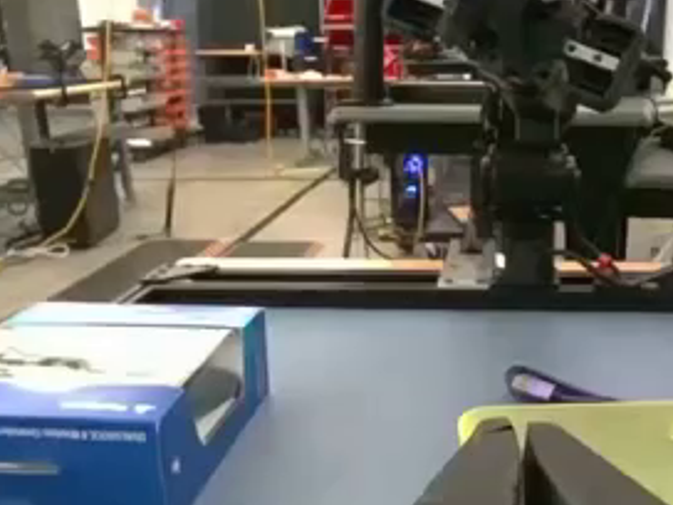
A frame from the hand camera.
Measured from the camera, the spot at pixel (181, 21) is 4.77 m away.
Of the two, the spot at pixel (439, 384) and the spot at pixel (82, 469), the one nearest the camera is the spot at pixel (82, 469).
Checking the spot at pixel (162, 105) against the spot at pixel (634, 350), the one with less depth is the spot at pixel (634, 350).
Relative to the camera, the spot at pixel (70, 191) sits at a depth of 3.84 m.
